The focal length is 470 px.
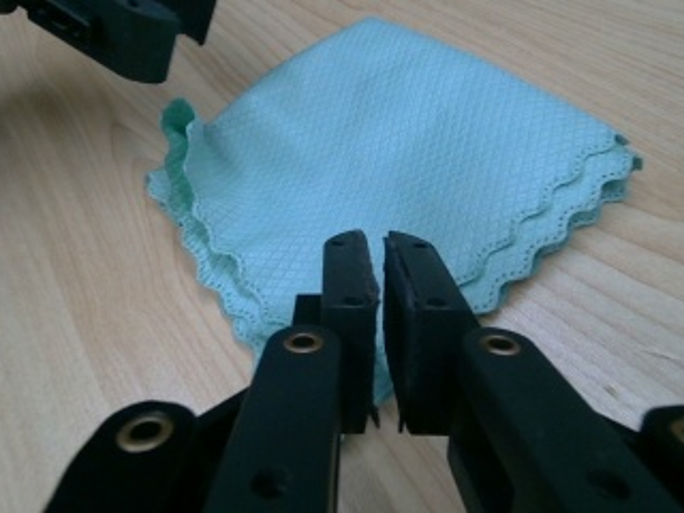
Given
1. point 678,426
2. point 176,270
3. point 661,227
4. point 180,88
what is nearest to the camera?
point 678,426

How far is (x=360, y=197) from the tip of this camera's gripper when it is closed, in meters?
0.049

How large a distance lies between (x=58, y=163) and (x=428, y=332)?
0.193 meters

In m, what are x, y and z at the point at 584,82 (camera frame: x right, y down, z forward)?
(0.090, -0.065, 0.172)

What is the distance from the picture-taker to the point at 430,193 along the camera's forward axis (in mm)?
150

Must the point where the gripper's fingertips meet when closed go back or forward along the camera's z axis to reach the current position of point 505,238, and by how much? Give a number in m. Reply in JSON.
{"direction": "forward", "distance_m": 0.024}

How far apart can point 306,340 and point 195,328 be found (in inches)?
3.18

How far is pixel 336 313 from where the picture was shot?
73mm

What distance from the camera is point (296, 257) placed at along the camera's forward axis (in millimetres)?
137

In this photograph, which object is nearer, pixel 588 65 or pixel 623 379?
pixel 623 379

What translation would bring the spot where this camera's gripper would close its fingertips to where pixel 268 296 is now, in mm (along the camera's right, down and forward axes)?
(-29, 5, 20)

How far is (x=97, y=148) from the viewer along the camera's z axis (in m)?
0.200

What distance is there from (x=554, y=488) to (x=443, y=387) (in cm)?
3.0

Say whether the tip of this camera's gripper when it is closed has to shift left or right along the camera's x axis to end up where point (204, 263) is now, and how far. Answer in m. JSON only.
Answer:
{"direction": "left", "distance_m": 0.053}

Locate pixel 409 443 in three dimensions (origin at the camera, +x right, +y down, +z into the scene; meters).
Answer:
(0.016, 0.045, 0.112)

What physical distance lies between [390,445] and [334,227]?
0.065 metres

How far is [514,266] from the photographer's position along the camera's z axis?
5.15 inches

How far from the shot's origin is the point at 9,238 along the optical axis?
6.98 inches

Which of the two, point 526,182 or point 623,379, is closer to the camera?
point 623,379

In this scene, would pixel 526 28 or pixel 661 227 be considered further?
pixel 526 28

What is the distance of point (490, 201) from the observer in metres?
0.144

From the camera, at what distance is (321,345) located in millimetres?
68

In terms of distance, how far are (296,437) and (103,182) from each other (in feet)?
0.557

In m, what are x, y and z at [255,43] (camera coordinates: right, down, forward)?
(-0.042, -0.104, 0.226)

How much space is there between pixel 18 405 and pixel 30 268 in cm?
5.3

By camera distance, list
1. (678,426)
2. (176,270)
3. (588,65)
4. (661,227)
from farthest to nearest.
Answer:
(588,65)
(176,270)
(661,227)
(678,426)

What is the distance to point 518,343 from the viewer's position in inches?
2.69
